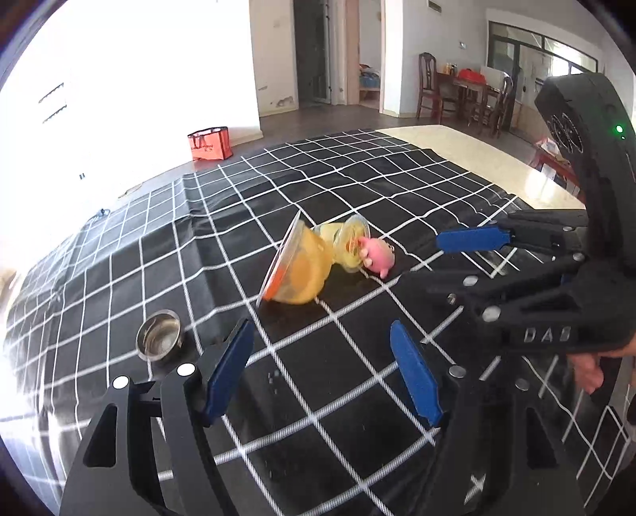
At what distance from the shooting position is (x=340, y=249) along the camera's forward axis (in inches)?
7.33

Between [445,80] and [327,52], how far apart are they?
1.839 metres

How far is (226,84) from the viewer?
4.887 feet

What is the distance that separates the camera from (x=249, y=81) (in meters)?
1.572

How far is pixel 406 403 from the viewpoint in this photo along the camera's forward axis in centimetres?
12.5

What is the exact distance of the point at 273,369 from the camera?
14.2 cm

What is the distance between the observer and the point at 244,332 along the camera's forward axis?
0.101 meters

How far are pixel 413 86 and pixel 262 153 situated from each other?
3.096 meters

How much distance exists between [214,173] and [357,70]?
3.900 meters

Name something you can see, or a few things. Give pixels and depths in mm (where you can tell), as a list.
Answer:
- pink pig toy (378,258): 186 mm
- orange bag (209,144): 1530 mm
- table (472,84): 2089 mm
- clear plastic cup (298,274)
- small metal bowl (159,337): 152 mm
- smaller tipped cup (350,246): 190 mm

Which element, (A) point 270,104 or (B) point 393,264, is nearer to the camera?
(B) point 393,264

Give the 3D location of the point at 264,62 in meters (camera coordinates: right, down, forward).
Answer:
(-0.742, -2.566, 2.286)

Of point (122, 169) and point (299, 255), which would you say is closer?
point (299, 255)

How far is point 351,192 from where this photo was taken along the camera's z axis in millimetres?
296

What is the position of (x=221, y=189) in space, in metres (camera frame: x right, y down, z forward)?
(-0.147, -0.107, 0.324)

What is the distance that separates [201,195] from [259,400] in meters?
0.301

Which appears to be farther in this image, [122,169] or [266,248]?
[122,169]

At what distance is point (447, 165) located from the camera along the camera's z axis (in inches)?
14.83
